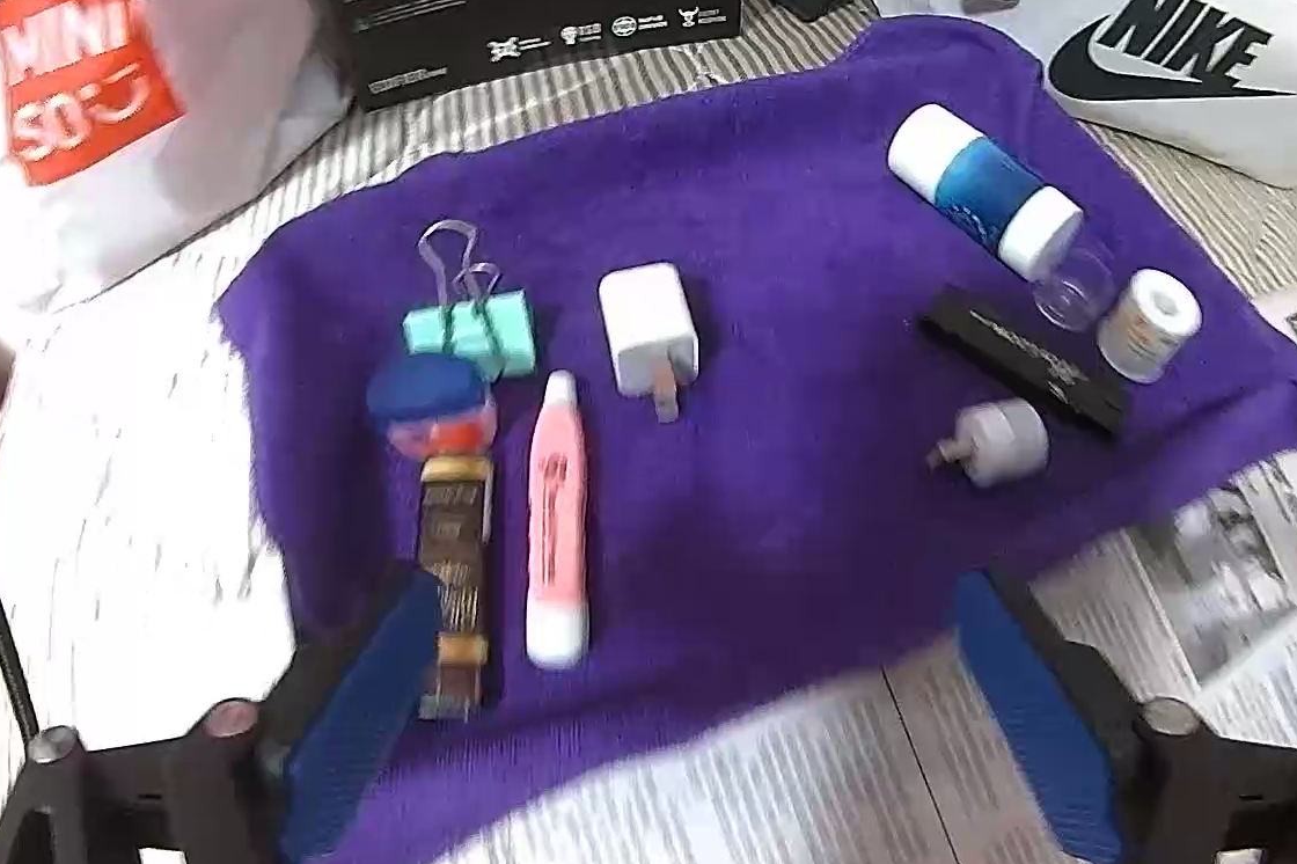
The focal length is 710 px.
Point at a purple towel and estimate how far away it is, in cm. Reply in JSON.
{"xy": [778, 541], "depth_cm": 20.3}
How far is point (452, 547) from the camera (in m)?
0.193
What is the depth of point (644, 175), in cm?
27.3
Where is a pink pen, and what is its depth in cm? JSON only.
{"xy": [559, 603], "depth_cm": 18.1}
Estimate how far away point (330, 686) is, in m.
0.073
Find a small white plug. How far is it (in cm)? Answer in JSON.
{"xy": [643, 300], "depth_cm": 21.9}
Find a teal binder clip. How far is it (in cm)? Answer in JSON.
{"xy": [489, 327], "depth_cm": 22.7}
